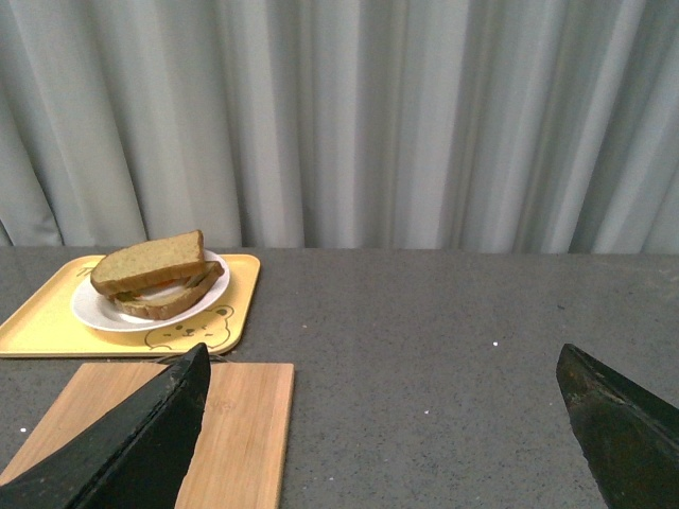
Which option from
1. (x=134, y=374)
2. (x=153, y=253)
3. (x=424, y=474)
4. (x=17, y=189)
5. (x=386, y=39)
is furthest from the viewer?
(x=17, y=189)

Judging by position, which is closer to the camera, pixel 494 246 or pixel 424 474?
pixel 424 474

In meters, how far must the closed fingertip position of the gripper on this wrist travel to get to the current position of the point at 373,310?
0.484

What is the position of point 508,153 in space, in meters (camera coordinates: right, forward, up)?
(0.265, 0.662, 0.167)

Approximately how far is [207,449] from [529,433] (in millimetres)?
305

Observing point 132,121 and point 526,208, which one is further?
point 526,208

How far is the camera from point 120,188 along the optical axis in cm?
68.5

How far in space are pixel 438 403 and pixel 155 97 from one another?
56.2cm

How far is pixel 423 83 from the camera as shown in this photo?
62.0 cm

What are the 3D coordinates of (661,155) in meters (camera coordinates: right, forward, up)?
(0.482, 0.628, 0.157)

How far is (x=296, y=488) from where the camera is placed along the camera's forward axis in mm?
361

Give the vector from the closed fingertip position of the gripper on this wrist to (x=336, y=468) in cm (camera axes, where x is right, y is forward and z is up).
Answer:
(-1.1, 27.7, -16.5)

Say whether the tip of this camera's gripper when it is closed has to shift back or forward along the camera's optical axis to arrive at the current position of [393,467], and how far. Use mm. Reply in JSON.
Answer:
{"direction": "forward", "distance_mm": 278}

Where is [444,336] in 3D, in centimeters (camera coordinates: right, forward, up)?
(13.0, 53.1, -9.7)

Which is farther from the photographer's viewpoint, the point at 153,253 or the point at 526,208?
the point at 526,208

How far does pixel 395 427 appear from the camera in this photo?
0.415 m

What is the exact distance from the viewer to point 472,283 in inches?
25.23

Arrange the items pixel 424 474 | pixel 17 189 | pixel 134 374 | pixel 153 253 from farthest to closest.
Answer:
pixel 17 189, pixel 153 253, pixel 134 374, pixel 424 474

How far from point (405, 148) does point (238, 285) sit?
34.1 centimetres

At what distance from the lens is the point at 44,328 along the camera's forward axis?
55.0 centimetres

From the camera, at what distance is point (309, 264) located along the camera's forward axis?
0.693m

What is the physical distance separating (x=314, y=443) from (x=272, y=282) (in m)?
0.296

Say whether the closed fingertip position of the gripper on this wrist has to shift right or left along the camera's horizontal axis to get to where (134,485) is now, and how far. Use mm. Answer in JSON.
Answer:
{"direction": "left", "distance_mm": 42}

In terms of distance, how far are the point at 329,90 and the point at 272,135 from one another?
110mm

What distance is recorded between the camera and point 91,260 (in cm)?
69.4

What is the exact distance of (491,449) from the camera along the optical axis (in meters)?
0.395
